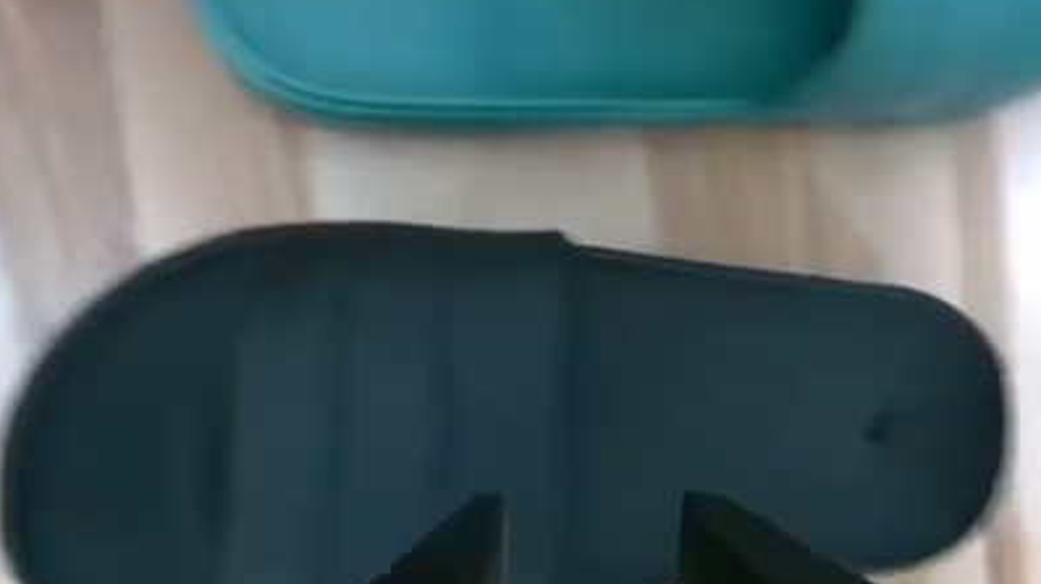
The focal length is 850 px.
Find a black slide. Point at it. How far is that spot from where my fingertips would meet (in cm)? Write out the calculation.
Where the fingertips would meet: at (601, 531), depth: about 11.0 cm
Black slide: at (334, 375), depth: about 18.0 cm
Ahead = object depth - fingertip depth = 18.0 - 11.0 = 7.0 cm
Right of the fingertips: about -5.0 cm
Down from the fingertips: about -2.1 cm
Distance = sqrt(ahead^2 + right^2 + down^2) = sqrt(7.0^2 + (-5.0)^2 + (-2.1)^2) = 8.9 cm
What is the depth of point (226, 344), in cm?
18.2
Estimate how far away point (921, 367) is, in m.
0.237
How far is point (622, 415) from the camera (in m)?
0.223
